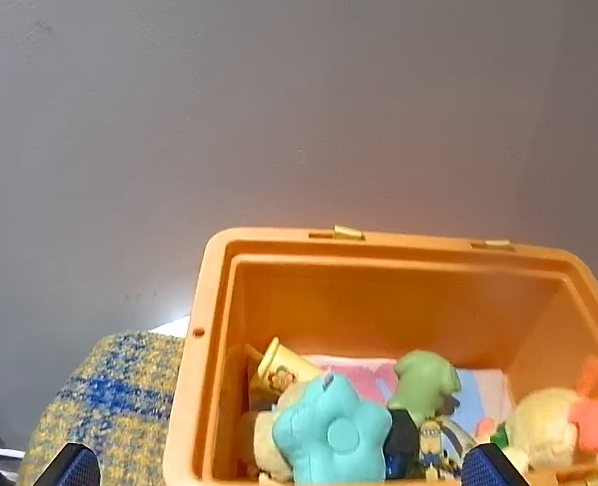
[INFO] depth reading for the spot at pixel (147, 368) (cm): 35
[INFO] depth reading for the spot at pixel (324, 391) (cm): 25
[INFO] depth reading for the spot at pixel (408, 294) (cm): 32
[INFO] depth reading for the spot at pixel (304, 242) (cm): 30
